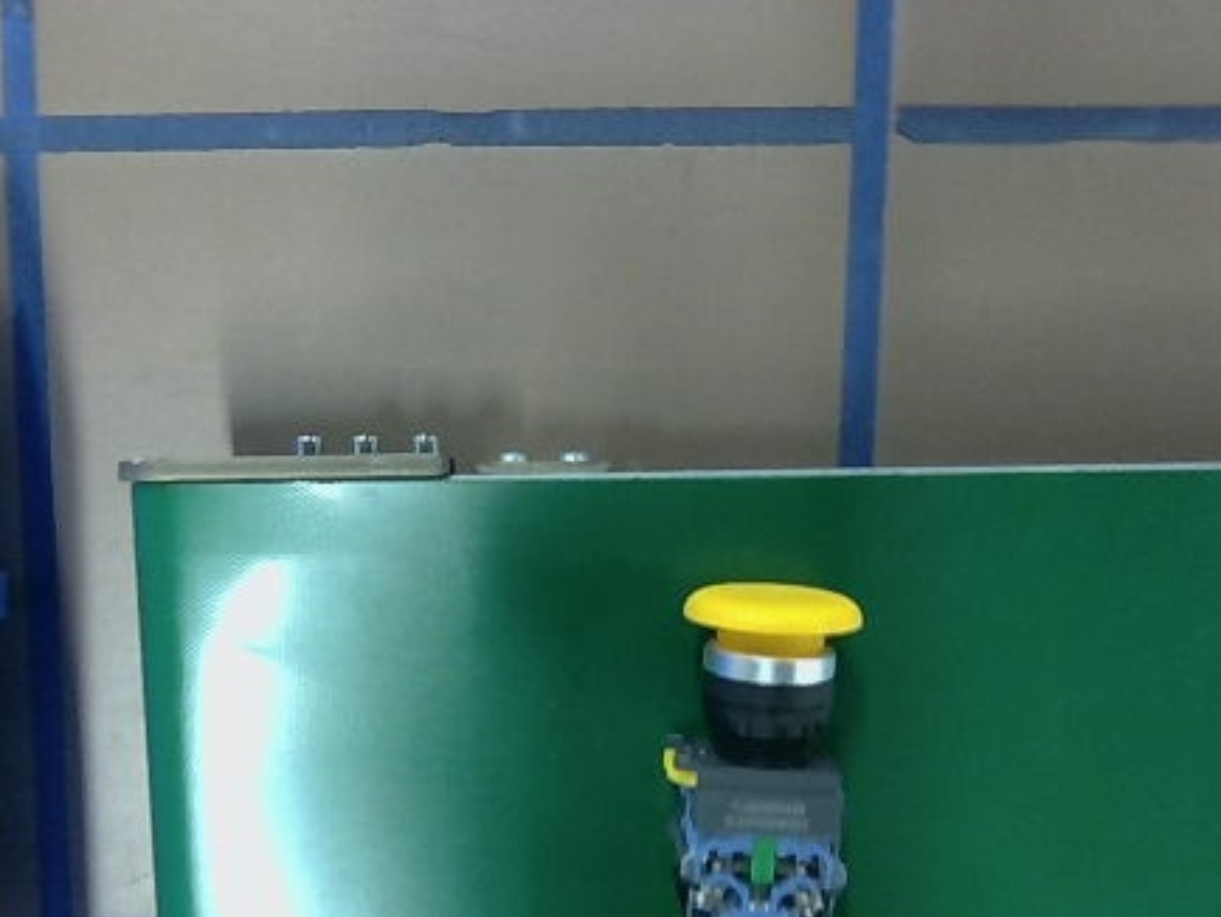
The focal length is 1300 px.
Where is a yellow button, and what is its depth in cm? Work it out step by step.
Pixel: (775, 620)
Opposite edges: (690, 620), (862, 620)
Size in pixels = 862 - 690 = 172 px
Physical size: about 4.0 cm
Distance = focal length * physical size / size in pixels = 1300 * 4.0 / 172 = 30.2 cm
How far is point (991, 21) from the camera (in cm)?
35.7
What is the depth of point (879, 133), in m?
0.362
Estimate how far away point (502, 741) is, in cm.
32.2
